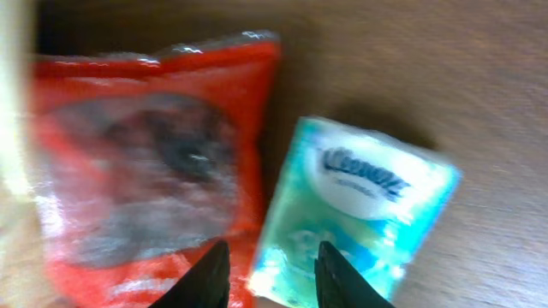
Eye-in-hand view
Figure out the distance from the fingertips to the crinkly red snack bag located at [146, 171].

I'd put it at 5.9 cm.

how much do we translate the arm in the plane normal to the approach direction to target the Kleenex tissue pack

Move the gripper 2.8 cm to the right and 1.6 cm up.

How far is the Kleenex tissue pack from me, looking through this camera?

It's 9.0 cm away.

